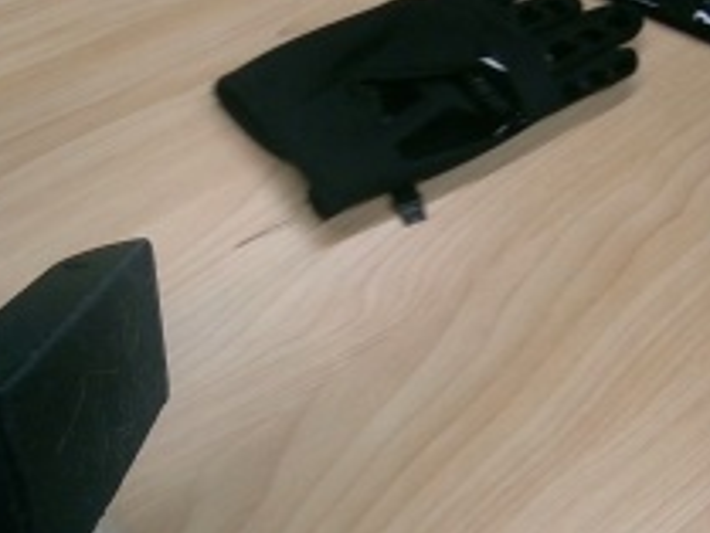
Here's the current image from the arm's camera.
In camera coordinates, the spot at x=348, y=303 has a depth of 30 centimetres.
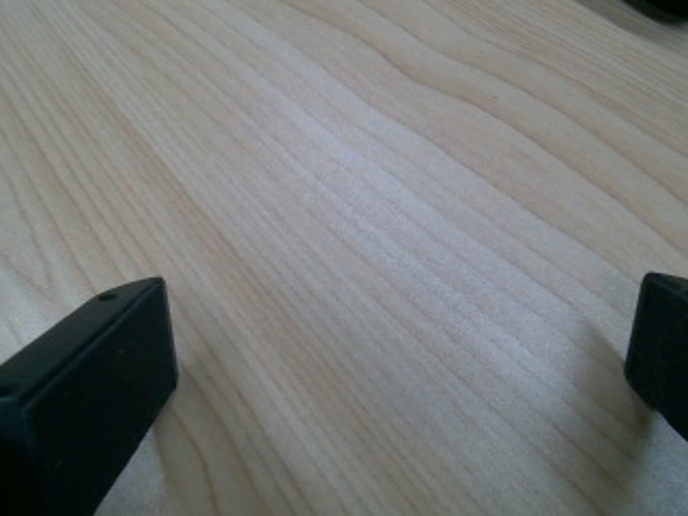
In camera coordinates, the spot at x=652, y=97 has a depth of 13 centimetres.
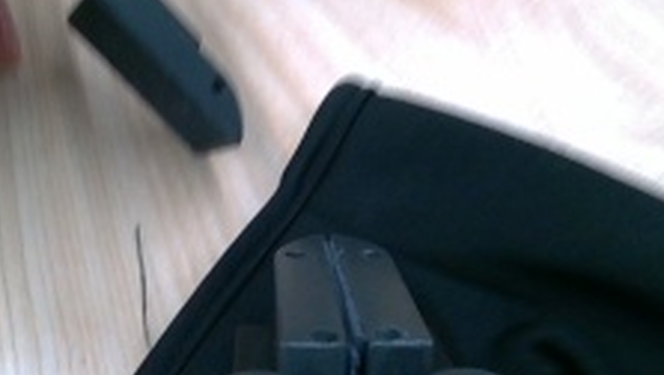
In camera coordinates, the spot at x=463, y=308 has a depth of 10 centimetres.
